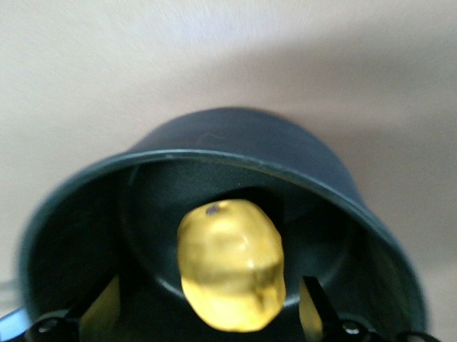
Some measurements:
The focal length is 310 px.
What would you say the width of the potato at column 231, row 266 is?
0.056 metres

